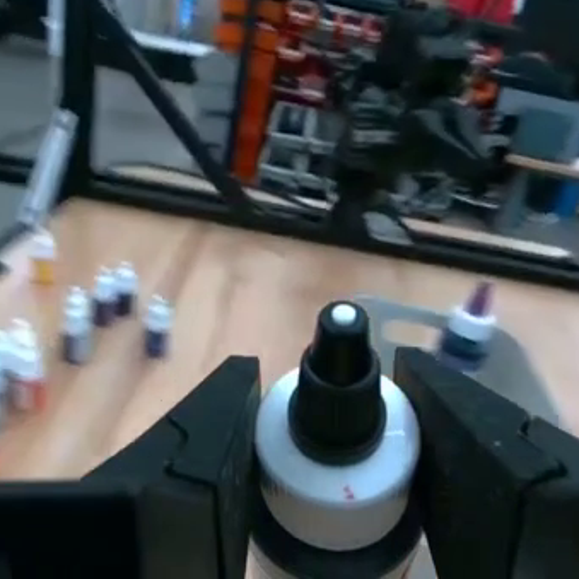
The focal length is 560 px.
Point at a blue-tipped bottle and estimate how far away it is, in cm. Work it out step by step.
Position in the image: (470, 323)
Edges: (449, 317), (492, 334)
Span in pixels = √((492 - 449)² + (334 - 317)²) = 46 px
Real span ≈ 3.0 cm
Depth = focal length · real span / span in pixels = 560 · 3.0 / 46 = 36.5 cm
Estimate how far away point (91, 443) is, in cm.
34.4
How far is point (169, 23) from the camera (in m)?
4.48
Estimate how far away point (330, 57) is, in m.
2.14
